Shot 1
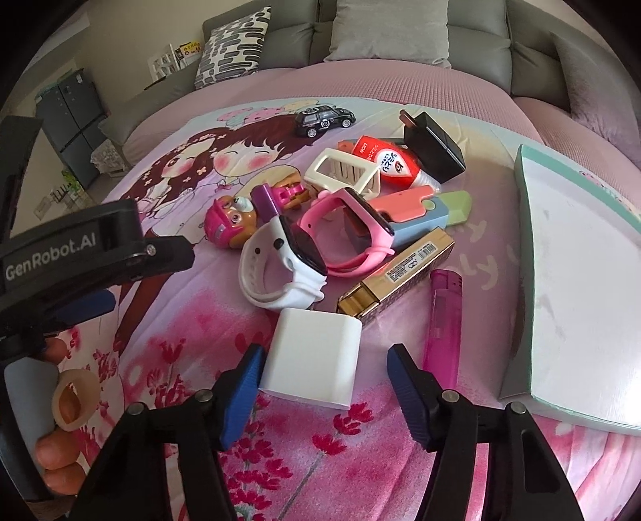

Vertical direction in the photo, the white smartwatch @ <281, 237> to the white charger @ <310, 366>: down.
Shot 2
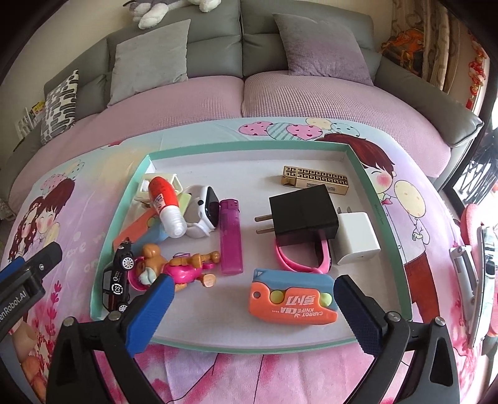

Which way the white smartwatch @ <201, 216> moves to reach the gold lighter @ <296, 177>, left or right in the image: right.
